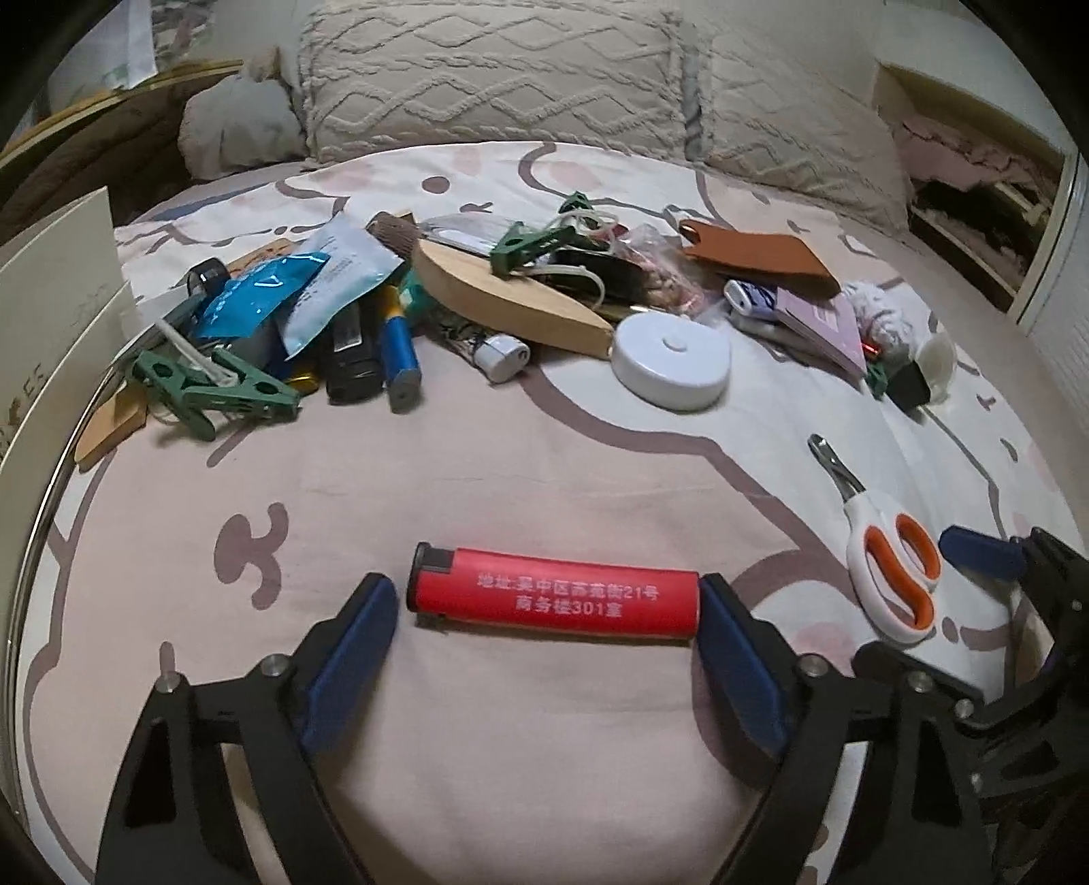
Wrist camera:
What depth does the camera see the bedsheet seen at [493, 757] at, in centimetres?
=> 8.0
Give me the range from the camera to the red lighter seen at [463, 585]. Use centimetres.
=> 10.0
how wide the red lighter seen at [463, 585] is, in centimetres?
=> 1.8
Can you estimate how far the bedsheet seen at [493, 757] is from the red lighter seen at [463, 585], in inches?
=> 1.7
